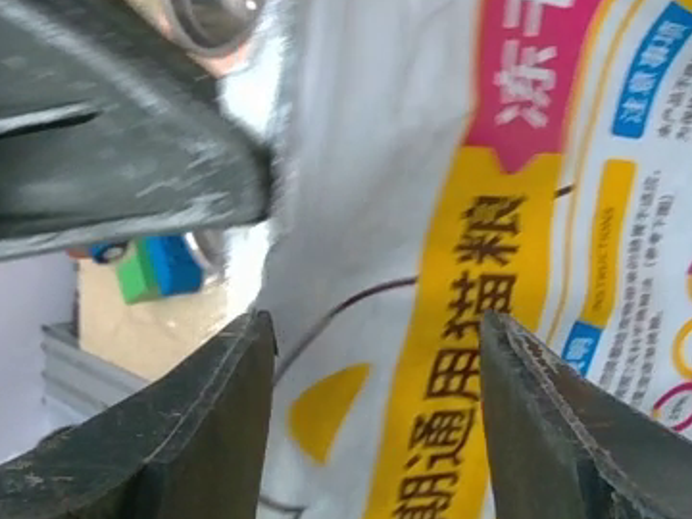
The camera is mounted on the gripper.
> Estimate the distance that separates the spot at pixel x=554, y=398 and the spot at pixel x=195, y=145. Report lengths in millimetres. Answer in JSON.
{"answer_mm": 71}
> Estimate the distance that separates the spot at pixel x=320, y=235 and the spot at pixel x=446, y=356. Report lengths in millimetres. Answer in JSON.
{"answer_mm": 44}
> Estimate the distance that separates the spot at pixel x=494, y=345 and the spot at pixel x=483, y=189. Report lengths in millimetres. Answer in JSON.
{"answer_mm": 46}
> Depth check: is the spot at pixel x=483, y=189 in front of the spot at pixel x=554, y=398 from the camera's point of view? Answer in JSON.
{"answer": false}
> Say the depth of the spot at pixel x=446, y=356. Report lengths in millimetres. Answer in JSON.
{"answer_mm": 172}
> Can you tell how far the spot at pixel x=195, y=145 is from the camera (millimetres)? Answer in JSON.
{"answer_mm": 138}
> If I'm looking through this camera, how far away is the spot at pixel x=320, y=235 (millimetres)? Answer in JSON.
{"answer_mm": 145}
